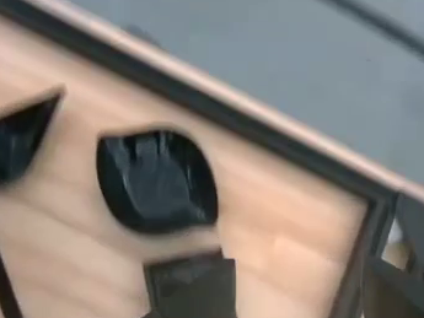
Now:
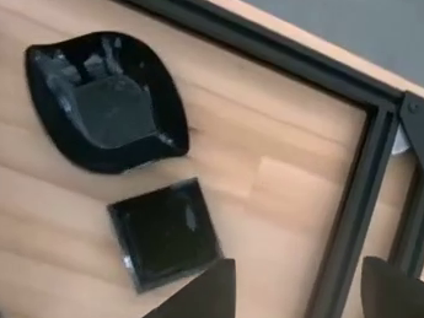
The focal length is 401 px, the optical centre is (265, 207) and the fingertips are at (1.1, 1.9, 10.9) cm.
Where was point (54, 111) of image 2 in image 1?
[113, 184]
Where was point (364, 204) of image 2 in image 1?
[362, 282]
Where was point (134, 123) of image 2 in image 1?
[174, 198]
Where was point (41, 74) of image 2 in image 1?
[109, 155]
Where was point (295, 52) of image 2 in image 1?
[310, 150]
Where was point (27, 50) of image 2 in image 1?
[101, 137]
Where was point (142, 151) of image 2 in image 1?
[177, 220]
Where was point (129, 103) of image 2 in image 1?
[173, 183]
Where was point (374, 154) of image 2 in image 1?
[372, 239]
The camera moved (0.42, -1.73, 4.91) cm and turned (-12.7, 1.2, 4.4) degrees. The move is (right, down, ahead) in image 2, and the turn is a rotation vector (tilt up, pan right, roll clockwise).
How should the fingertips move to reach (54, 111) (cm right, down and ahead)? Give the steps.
Match in image 1: (113, 184)
Lens distortion: small
Corrected for the turn = (113, 184) rotated by (12.7, -1.2, -4.4) degrees = (93, 105)
Disparity in x = 93 - 54 = 39 px
Pixels from centre = 93 - 265 = -172 px
Depth = (focal length * move right - pixels from centre * move ahead) / disparity = (401 * 0.42 - (-172) * 4.91) / 39 = (168.42 - (-844.52)) / 39 = 1012.94 / 39 = 26.0 cm
Right of the camera = (x - centre x) * depth / focal length = (54 - 265) * 26.0 / 401 = -13.7 cm
Down from the camera = (y - centre y) * depth / focal length = (111 - 207) * 26.0 / 401 = -6.2 cm
Offset = (right, down, depth) - fingertips = (-13.7, -6.2, 26.0) - (1.1, 1.9, 10.9) = (-14.8, -8.1, 15.1) cm
Is that point where the fingertips would close? no
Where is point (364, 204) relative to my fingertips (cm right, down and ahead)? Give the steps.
Match in image 1: (362, 282)
Lens distortion: small
Corrected for the turn = (362, 282) rotated by (12.7, -1.2, -4.4) degrees = (354, 185)
Disparity in y = 185 - 204 = -19 px
Pixels from centre = 185 - 207 = -22 px
Depth = (focal length * move down - pixels from centre * move ahead) / disparity = (401 * (-1.73) - (-22) * 4.91) / (-19) = (-693.73 - (-108.02)) / (-19) = -585.71 / (-19) = 30.8 cm
Right of the camera = (x - centre x) * depth / focal length = (364 - 265) * 30.8 / 401 = 7.6 cm
Down from the camera = (y - centre y) * depth / focal length = (204 - 207) * 30.8 / 401 = -0.2 cm
Offset = (right, down, depth) - fingertips = (7.6, -0.2, 30.8) - (1.1, 1.9, 10.9) = (6.5, -2.1, 19.9) cm
Is that point where the fingertips would close? no
